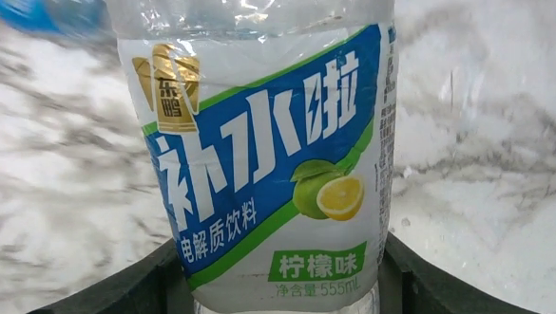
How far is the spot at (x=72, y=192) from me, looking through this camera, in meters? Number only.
0.345
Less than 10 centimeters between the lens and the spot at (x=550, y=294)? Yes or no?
no
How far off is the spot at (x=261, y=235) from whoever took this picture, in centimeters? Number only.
9.7
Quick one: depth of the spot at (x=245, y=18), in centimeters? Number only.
8.4
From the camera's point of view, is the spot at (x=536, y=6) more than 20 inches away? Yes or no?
no
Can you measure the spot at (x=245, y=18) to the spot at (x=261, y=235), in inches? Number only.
1.9
